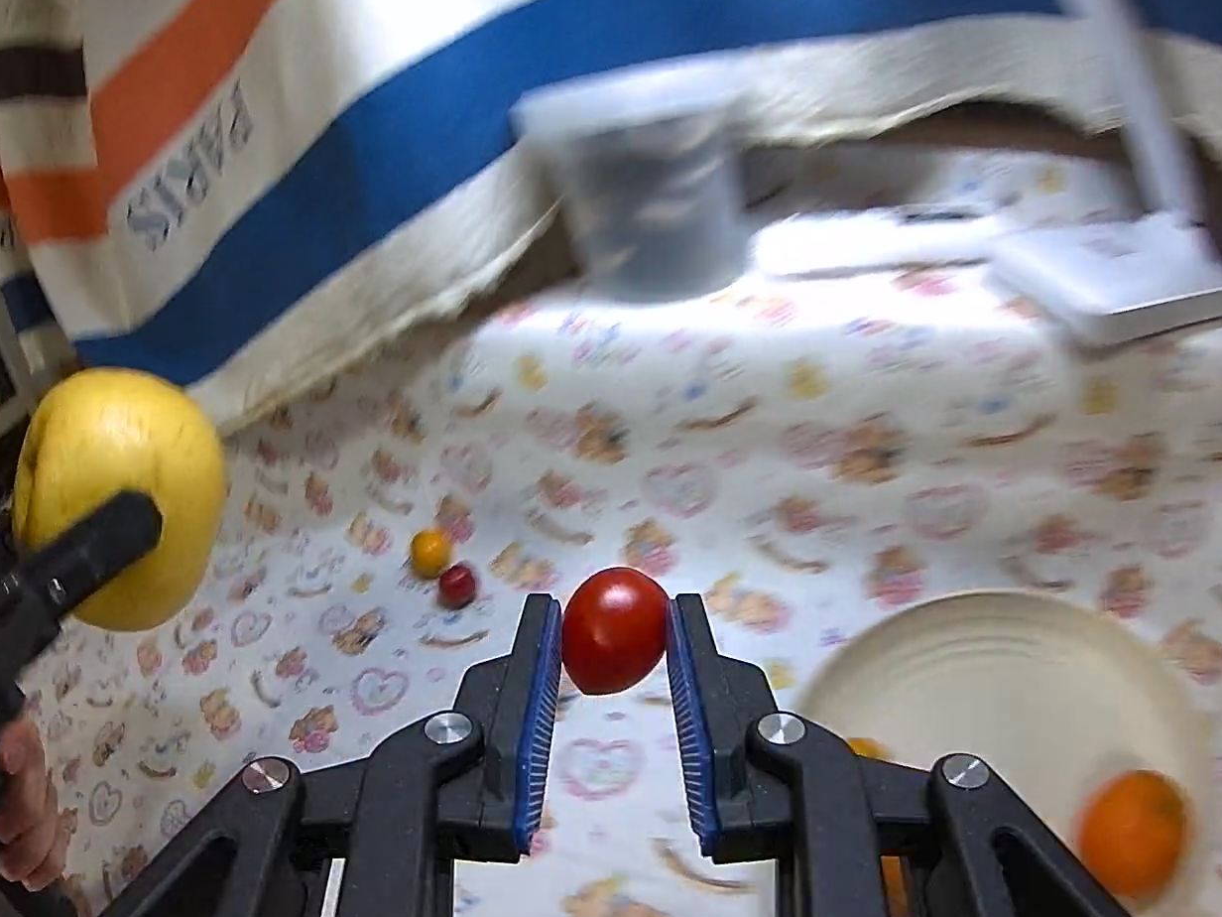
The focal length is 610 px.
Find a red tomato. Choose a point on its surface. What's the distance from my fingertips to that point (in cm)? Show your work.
Where the fingertips would meet: pixel (618, 622), depth ≈ 12.9 cm
Red tomato: pixel (614, 644), depth ≈ 12.3 cm
Forward = object depth - fingertip depth = 12.3 - 12.9 = -0.6 cm
Right of the fingertips ≈ -0.1 cm
Down from the fingertips ≈ 0.3 cm
Straight-line distance = sqrt(forward^2 + right^2 + down^2) = sqrt((-0.6)^2 + (-0.1)^2 + 0.3^2) = 0.7 cm
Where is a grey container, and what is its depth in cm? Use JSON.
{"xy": [654, 193], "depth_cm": 24.3}
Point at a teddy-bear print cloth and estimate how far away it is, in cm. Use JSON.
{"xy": [912, 480], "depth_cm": 25.4}
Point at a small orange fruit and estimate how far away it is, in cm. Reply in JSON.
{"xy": [430, 550], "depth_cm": 35.6}
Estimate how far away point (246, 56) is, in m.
0.219
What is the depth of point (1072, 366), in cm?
19.3
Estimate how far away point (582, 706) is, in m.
0.269
